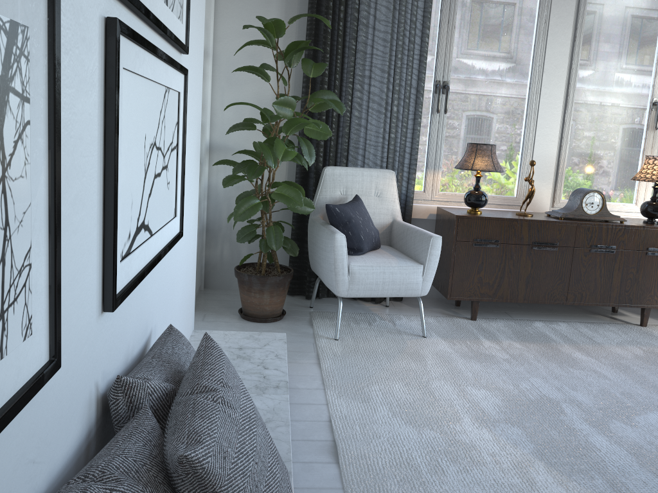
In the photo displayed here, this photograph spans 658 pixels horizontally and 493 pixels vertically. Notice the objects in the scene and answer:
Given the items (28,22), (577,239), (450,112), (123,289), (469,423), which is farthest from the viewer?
(450,112)

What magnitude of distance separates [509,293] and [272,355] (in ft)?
5.35

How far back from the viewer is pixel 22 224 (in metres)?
0.66

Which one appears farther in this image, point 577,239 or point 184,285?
point 577,239

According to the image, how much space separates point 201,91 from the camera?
7.30ft

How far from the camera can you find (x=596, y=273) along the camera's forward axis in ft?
10.6

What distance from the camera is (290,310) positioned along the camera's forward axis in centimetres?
323

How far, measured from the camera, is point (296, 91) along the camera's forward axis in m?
3.42

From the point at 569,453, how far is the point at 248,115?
8.01 ft

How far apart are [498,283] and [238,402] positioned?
2.36 meters

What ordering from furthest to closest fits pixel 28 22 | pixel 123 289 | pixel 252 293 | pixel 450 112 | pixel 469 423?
1. pixel 450 112
2. pixel 252 293
3. pixel 469 423
4. pixel 123 289
5. pixel 28 22

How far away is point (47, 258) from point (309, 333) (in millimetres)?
2214

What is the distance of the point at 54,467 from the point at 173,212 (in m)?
0.88

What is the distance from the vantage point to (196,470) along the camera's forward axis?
864 mm

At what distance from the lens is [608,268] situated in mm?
3247

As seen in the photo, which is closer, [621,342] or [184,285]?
[184,285]

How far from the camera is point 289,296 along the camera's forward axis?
3.50 metres

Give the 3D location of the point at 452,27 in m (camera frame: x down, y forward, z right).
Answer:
(-1.18, 3.44, 0.75)

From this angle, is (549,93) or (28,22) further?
(549,93)

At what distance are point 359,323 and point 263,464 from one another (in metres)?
2.04

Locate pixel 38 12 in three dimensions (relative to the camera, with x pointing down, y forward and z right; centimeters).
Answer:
(-25, 67, -34)

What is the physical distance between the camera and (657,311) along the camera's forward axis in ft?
12.3

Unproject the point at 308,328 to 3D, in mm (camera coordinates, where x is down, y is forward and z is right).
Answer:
(542, 2947, -108)
